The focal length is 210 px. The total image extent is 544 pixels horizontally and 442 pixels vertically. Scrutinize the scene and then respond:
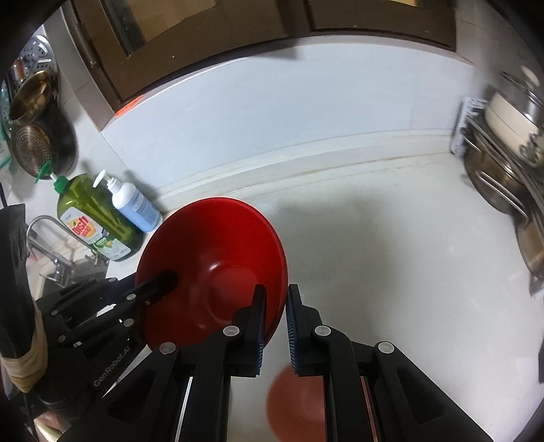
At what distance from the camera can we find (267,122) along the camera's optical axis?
0.30 metres

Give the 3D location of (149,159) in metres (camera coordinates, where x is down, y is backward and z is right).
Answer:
(-0.140, -0.325, -0.237)

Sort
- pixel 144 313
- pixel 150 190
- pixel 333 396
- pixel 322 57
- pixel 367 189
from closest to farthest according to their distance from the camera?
pixel 333 396
pixel 144 313
pixel 322 57
pixel 367 189
pixel 150 190

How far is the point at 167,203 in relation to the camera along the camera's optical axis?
407mm

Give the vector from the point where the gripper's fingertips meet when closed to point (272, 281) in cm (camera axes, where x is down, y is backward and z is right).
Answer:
(-0.6, -0.5, -0.2)

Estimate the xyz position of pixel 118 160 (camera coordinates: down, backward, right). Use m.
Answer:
(-0.143, -0.305, -0.304)

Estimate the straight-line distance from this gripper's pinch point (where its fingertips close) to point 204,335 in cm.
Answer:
7.2

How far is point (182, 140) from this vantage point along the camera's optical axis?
1.010 feet

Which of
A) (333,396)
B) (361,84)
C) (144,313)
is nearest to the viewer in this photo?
(333,396)

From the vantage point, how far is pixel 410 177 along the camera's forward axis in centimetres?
33.1

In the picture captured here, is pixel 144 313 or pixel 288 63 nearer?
pixel 144 313

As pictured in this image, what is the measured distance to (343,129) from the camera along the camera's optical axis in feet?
1.06

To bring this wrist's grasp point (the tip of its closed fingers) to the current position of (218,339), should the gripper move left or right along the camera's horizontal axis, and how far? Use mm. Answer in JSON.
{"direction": "left", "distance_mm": 22}

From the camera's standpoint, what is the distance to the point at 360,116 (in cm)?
30.1

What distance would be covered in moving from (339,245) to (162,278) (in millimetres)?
239

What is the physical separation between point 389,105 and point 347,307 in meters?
0.34

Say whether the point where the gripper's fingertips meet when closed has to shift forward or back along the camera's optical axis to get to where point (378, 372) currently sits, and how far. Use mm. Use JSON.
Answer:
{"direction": "back", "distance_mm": 75}

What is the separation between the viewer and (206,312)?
0.520ft

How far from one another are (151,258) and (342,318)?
22.6 centimetres

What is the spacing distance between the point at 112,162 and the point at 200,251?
33.3cm

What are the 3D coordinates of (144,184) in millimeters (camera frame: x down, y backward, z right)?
(-104, -371, -275)

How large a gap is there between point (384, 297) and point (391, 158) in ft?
0.93

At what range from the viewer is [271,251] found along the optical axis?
131 mm

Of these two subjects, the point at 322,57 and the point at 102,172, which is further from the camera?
the point at 102,172

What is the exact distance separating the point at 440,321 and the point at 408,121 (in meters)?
0.35

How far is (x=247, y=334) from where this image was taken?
79mm

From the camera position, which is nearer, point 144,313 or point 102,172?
point 144,313
